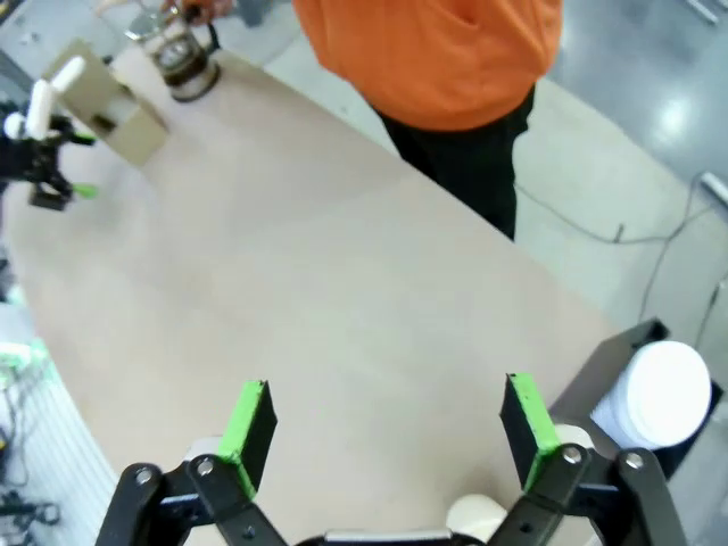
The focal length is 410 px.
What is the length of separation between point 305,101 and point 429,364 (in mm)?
420

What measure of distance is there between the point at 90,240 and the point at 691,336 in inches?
69.81

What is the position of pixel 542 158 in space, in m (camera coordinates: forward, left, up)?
(1.464, -0.692, 0.481)

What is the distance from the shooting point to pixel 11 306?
0.683 meters

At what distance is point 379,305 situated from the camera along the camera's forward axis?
485mm

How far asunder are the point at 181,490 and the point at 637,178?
5.869ft

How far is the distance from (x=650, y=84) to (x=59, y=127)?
2254mm

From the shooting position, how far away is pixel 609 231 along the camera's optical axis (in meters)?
1.336

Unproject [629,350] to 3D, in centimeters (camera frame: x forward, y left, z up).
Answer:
(33.5, -25.3, -6.5)

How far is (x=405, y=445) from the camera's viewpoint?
437mm

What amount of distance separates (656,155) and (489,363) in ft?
5.256

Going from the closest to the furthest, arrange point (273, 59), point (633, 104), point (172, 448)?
point (172, 448)
point (633, 104)
point (273, 59)

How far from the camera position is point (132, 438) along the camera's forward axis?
19.15 inches

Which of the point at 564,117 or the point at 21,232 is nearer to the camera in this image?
the point at 21,232

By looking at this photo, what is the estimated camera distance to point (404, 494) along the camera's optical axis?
1.380ft

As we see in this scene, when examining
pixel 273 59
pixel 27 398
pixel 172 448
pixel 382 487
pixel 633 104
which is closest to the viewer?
pixel 382 487

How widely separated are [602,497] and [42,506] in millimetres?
973

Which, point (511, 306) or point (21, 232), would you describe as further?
point (21, 232)

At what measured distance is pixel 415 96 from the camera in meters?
0.447

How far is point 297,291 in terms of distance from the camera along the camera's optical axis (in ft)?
1.656

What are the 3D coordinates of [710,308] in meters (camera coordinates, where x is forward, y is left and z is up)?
(1.186, -1.327, -0.101)

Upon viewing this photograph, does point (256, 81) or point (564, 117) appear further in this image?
point (564, 117)

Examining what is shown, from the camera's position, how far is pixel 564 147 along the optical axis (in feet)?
4.810
